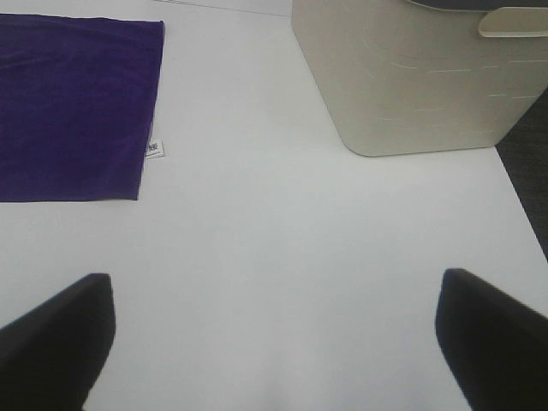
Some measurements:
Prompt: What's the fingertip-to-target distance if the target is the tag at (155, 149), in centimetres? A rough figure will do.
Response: 36

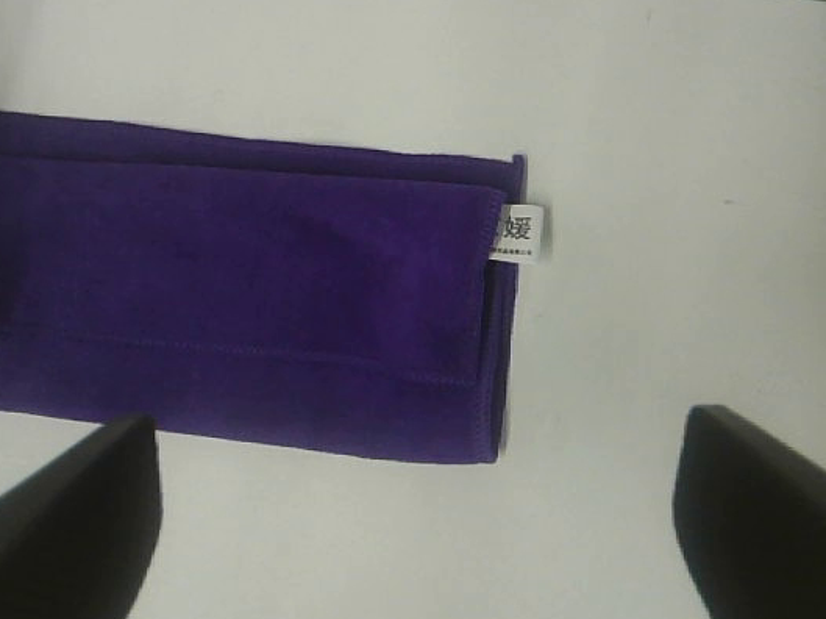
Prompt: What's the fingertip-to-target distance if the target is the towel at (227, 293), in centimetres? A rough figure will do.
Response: 22

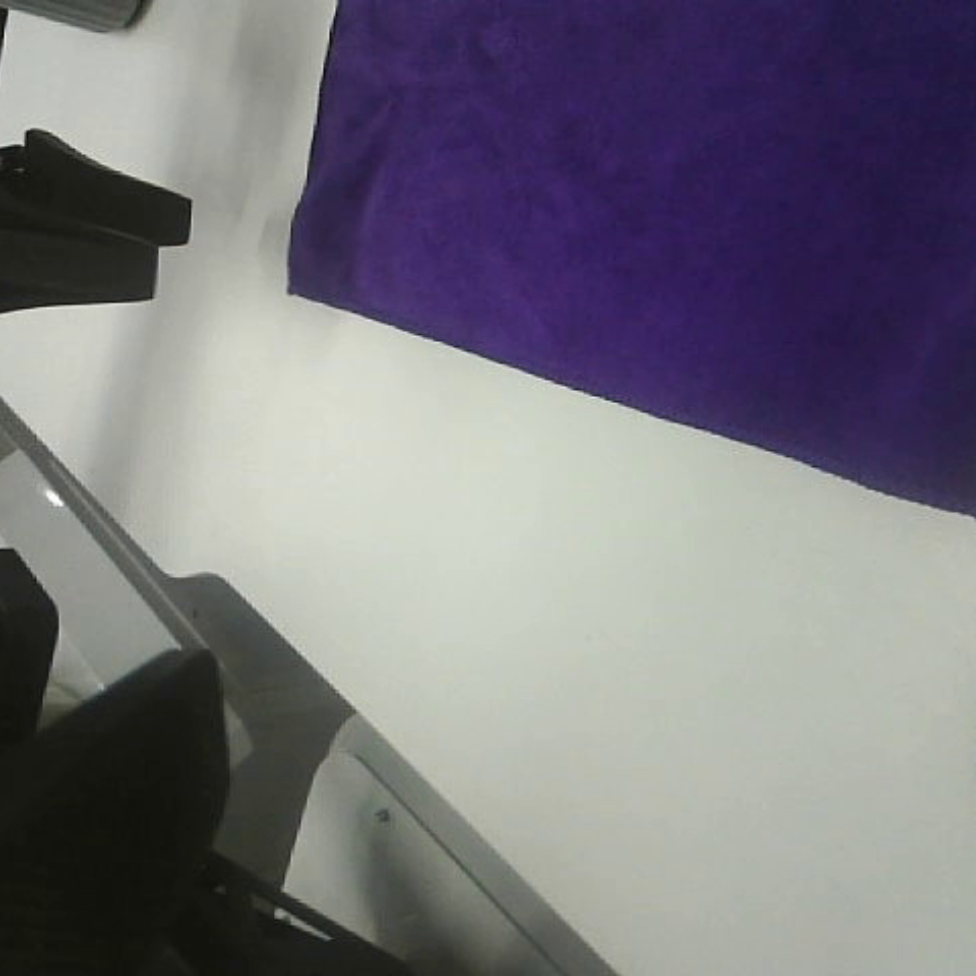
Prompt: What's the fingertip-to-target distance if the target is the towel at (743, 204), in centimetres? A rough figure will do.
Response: 18

